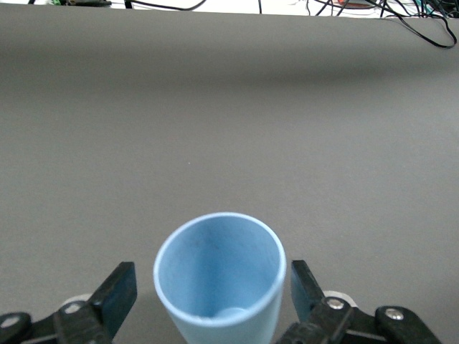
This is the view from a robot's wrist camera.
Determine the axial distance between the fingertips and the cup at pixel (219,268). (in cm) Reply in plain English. 4.0 cm.
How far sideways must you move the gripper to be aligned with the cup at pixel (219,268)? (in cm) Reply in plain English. Looks like 0.1 cm right.
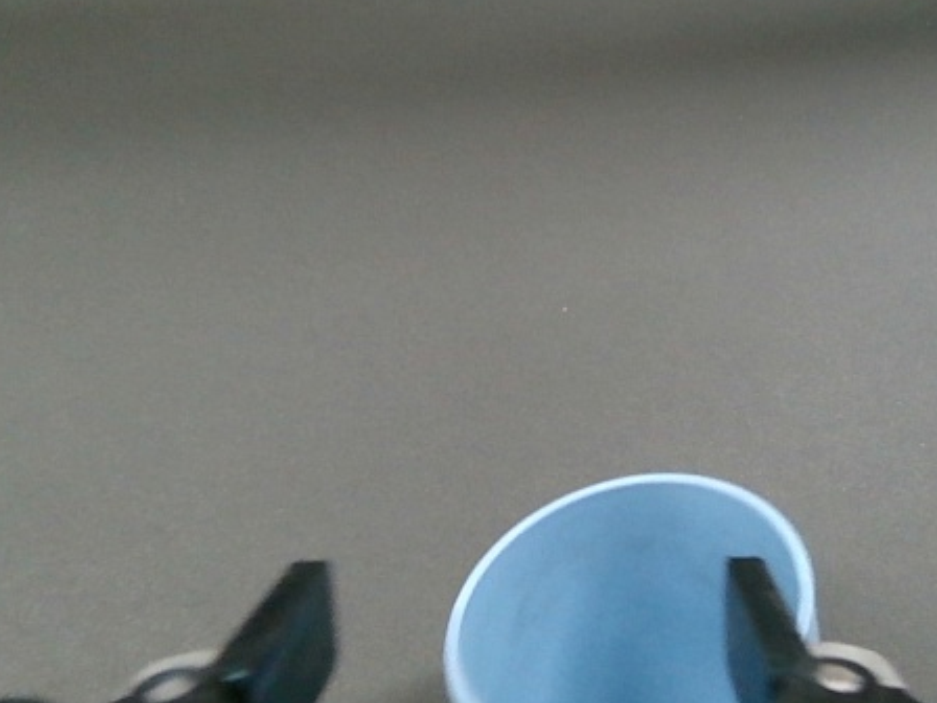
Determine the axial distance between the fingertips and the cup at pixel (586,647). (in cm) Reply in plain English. 4.0 cm.
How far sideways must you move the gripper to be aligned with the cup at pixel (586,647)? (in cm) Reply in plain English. Looks like 1.2 cm right.
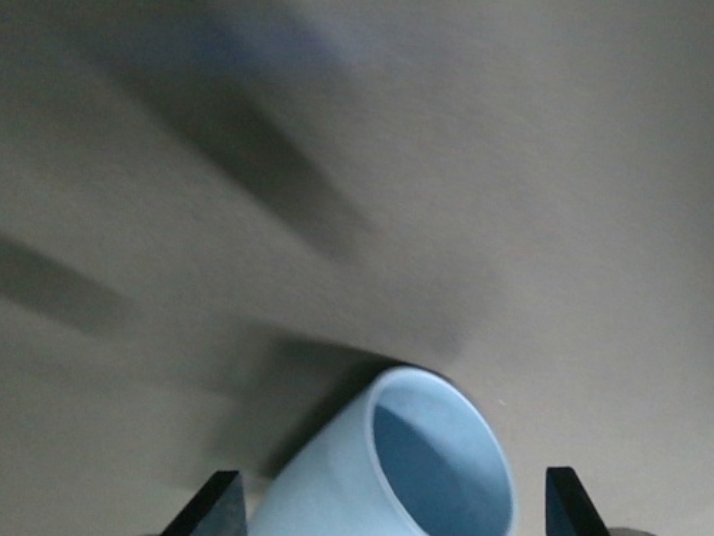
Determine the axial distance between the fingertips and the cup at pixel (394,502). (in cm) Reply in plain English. 1.4 cm.
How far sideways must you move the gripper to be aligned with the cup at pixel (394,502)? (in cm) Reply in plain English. Looks like 0.2 cm left.
